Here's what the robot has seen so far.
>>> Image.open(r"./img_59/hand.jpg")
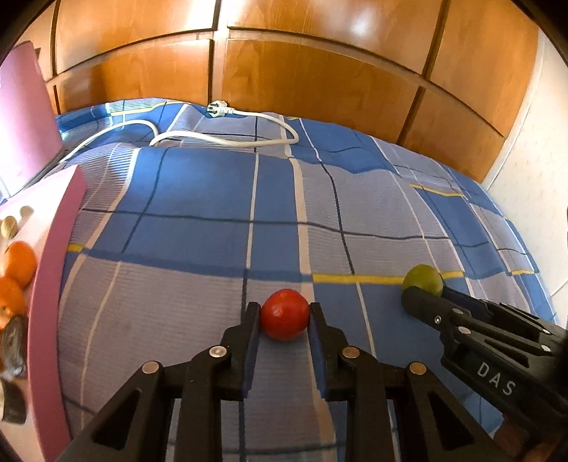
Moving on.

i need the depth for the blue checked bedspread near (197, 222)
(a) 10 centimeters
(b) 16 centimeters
(b) 16 centimeters

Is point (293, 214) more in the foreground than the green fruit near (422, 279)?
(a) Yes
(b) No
(b) No

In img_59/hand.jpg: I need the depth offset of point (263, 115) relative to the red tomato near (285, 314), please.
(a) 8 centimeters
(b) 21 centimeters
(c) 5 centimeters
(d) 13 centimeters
(b) 21 centimeters

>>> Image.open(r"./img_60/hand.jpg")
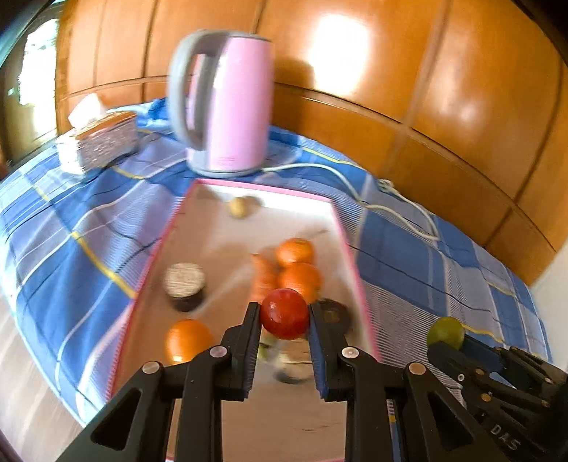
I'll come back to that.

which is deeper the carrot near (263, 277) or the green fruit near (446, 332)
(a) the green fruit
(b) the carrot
(b) the carrot

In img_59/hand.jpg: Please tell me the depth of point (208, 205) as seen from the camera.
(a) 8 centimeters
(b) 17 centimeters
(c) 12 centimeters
(b) 17 centimeters

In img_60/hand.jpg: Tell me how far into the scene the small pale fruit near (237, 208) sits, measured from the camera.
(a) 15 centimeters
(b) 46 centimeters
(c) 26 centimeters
(c) 26 centimeters

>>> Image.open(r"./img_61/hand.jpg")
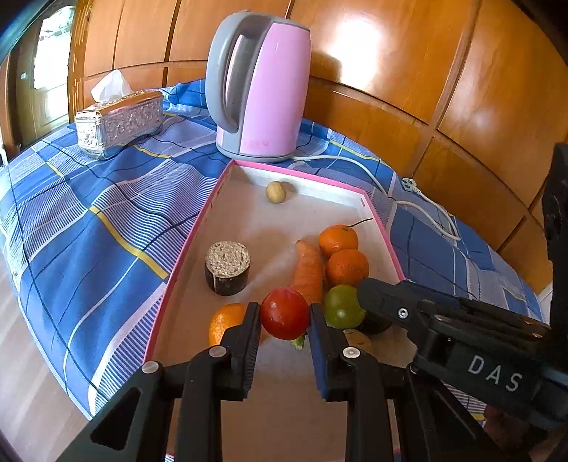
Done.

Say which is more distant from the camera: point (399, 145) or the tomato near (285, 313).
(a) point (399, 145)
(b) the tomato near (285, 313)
(a) point (399, 145)

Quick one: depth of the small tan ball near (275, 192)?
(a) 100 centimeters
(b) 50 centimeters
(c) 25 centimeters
(c) 25 centimeters

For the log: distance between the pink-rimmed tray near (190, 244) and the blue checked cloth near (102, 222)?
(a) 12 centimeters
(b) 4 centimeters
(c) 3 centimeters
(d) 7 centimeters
(a) 12 centimeters

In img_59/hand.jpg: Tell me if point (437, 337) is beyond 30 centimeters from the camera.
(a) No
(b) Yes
(a) No

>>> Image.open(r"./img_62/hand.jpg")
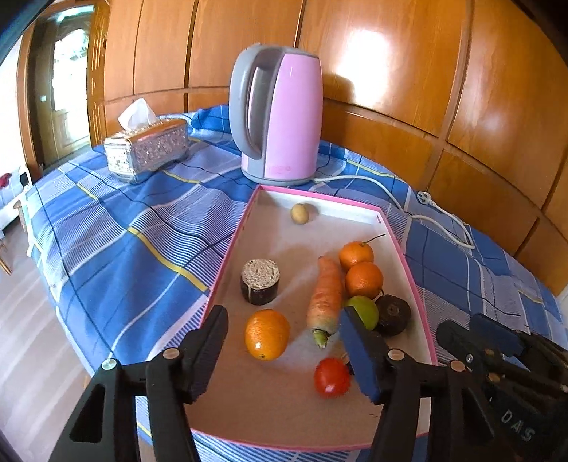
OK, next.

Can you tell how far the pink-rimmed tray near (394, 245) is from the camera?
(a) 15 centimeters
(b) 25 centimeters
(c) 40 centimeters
(b) 25 centimeters

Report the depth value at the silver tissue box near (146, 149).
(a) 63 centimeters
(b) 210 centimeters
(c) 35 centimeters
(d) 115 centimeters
(c) 35 centimeters

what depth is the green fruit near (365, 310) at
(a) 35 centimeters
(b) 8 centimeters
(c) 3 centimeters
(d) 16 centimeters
(d) 16 centimeters

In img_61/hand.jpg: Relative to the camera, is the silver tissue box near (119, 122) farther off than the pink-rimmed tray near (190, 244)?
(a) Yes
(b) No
(a) Yes

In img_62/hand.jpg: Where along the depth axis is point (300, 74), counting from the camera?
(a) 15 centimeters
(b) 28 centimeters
(b) 28 centimeters

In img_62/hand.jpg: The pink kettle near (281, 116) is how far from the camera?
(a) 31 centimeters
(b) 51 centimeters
(a) 31 centimeters

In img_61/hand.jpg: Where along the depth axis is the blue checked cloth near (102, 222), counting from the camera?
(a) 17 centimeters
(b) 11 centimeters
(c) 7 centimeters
(a) 17 centimeters

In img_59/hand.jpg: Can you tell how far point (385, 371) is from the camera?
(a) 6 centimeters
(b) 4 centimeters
(a) 6 centimeters

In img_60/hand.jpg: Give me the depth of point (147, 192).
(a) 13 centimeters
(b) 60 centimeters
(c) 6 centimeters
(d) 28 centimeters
(d) 28 centimeters

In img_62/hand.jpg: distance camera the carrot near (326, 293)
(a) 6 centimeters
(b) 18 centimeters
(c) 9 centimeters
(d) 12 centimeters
(b) 18 centimeters

